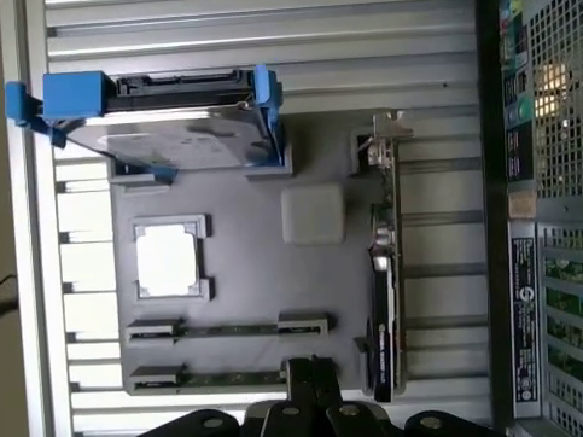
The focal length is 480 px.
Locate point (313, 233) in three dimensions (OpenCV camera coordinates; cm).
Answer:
(1.0, 0.7, 21.5)

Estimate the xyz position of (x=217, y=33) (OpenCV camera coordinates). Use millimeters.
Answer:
(-56, -141, 365)

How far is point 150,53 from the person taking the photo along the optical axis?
365 millimetres

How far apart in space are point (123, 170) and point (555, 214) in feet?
0.903

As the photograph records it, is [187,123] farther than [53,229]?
No

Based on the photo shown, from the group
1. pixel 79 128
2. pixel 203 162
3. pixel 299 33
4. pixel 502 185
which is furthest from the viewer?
pixel 299 33

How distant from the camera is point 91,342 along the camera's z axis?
365 mm

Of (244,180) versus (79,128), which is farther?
(244,180)

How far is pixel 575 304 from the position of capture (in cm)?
29.1

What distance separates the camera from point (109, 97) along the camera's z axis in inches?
8.13

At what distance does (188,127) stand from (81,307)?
0.214 metres

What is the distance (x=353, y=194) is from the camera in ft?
1.152

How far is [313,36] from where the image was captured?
364 mm

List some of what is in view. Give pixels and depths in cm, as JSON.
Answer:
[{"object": "tray", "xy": [251, 272], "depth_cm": 35.2}, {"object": "ram", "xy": [226, 328], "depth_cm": 35.1}, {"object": "CPU", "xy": [168, 261], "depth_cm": 34.1}]

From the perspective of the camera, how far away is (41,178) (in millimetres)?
366

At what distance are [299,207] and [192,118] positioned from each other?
61 mm

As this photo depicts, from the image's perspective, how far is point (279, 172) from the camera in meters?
0.315

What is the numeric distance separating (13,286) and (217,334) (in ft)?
1.304
